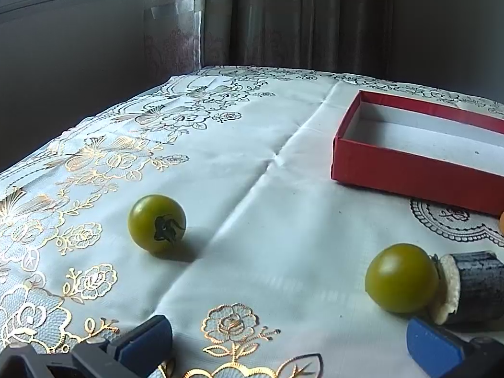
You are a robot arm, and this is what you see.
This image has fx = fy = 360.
depth of the green tomato located at (157, 218)
[A] 183 millimetres
[B] 278 millimetres
-> [A] 183 millimetres
is the green fruit located at (402, 276) thinner than 10 millimetres across
[A] Yes
[B] No
-> [B] No
What's the depth of the red box in this frame?
[A] 238 millimetres
[B] 421 millimetres
[C] 134 millimetres
[D] 76 millimetres
-> [A] 238 millimetres
